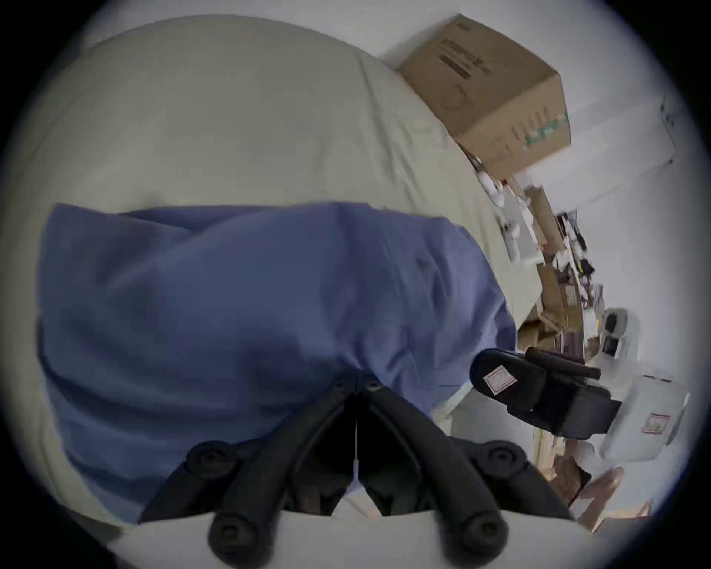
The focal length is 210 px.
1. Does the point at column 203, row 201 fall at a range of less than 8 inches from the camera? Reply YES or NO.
YES
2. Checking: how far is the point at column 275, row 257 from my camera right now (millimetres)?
119
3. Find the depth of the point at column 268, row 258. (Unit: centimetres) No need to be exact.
12
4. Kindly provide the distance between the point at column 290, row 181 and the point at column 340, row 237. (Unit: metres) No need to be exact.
0.06
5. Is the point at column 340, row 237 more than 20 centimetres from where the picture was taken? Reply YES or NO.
NO
